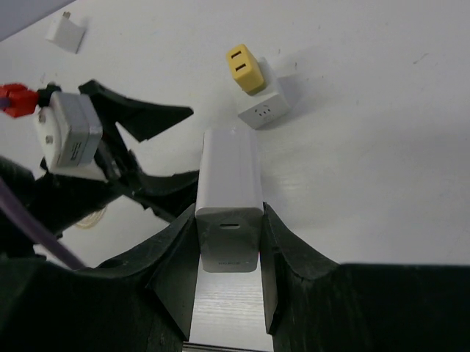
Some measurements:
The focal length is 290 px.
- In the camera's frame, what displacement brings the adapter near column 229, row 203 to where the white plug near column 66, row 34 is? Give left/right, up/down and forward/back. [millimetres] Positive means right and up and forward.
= -361, +306, +479
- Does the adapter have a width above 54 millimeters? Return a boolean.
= False
